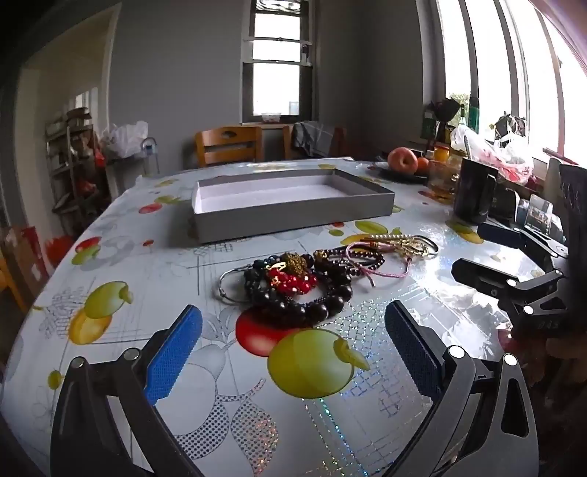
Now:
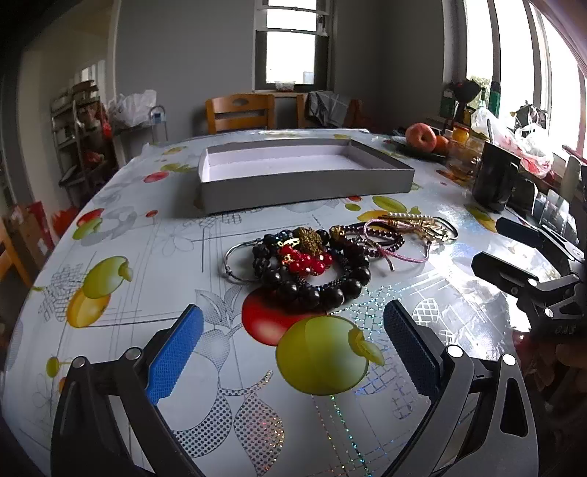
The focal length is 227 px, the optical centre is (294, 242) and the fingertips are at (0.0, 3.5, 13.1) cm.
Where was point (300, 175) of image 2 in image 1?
[286, 205]
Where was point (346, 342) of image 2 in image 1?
[332, 351]
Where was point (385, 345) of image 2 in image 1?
[369, 352]
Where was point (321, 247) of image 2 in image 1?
[306, 270]
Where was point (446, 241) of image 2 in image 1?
[426, 256]
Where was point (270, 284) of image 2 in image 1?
[261, 303]
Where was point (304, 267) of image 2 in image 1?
[291, 287]
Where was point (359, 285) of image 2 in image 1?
[342, 300]
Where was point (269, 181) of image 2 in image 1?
[257, 211]
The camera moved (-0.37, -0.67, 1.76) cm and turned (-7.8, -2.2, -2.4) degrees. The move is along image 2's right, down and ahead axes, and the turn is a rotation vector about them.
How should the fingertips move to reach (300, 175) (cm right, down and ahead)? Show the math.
Match in image 1: (286, 205)
Lens distortion: small
With the camera's turn undone = (286, 205) rotated by (7.8, 2.2, 2.4) degrees = (297, 172)
Parallax in x = 297 - 300 = -3 px, too small to triangulate
Depth ≈ 23.9 cm
Right of the camera ≈ 0.7 cm
Down from the camera ≈ -7.3 cm
Offset = (right, down, depth) - fingertips = (0.7, -7.3, 23.9) - (0.0, 3.5, 13.1) = (0.7, -10.8, 10.8) cm
Between the fingers? no
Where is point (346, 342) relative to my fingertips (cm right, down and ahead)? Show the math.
Match in image 1: (332, 351)
Lens distortion: small
With the camera's turn undone = (332, 351) rotated by (7.8, 2.2, 2.4) degrees = (335, 317)
Parallax in y = 317 - 342 = -25 px
Pixels from centre = 317 - 242 = 75 px
Depth = (focal length * move down - pixels from centre * move ahead) / parallax = (227 * (-0.67) - 75 * 1.76) / (-25) = (-152.09 - 132) / (-25) = -284.09 / (-25) = 11.4 cm
Right of the camera ≈ 2.9 cm
Down from the camera ≈ 5.5 cm
Offset = (right, down, depth) - fingertips = (2.9, 5.5, 11.4) - (0.0, 3.5, 13.1) = (2.9, 2.0, -1.7) cm
Between the fingers? maybe
